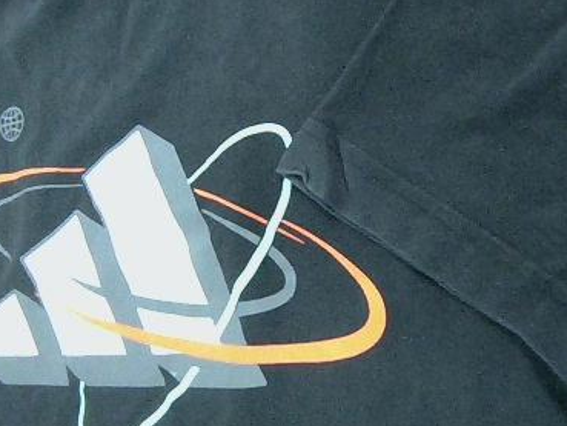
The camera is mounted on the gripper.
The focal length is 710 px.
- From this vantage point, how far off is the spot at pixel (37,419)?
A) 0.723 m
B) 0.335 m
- B)
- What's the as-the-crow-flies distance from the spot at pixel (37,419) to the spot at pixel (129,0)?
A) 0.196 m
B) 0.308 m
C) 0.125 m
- A)
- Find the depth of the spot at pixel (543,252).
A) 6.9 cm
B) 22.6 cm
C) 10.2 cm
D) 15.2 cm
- B)
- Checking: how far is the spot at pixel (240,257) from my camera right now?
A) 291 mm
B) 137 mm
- A)
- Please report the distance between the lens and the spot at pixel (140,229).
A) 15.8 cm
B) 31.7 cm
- B)
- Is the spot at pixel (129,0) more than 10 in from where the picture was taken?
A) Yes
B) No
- A)
